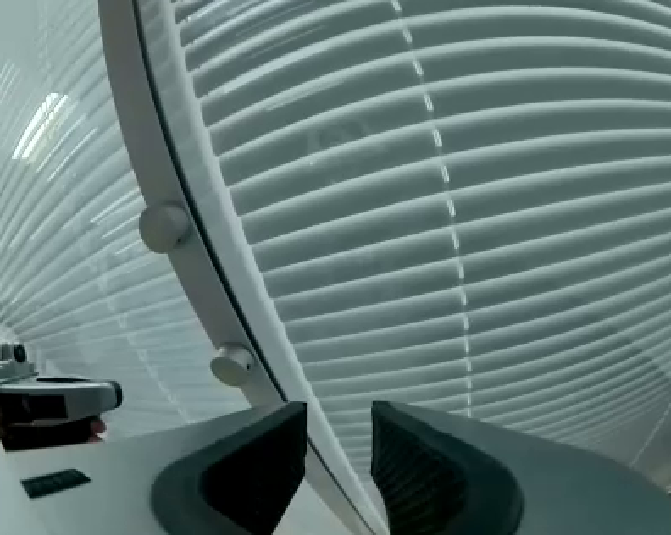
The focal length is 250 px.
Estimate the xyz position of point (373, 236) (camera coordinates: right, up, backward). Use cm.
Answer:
(2.7, 2.3, -18.2)

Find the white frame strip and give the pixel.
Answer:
[141, 122]

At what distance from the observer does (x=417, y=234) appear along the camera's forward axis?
0.582 ft

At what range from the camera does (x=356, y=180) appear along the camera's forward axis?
0.562ft

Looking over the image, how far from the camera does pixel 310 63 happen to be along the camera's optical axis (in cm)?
15.0

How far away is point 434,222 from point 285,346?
167 millimetres

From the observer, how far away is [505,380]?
0.216m

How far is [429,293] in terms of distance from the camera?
0.190 metres

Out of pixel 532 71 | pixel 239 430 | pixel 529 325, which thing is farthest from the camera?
pixel 529 325

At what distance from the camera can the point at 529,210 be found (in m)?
0.158

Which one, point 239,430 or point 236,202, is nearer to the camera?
point 239,430

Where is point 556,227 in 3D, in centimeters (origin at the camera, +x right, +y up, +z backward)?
(16.9, 3.2, -15.8)

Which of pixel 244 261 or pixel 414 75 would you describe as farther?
pixel 244 261

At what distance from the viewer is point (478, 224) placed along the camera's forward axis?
16.8 centimetres

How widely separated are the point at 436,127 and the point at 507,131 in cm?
5.2

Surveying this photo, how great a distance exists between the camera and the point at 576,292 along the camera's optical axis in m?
0.173

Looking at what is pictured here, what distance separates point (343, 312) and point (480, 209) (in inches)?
5.16

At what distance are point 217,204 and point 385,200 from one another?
0.413ft
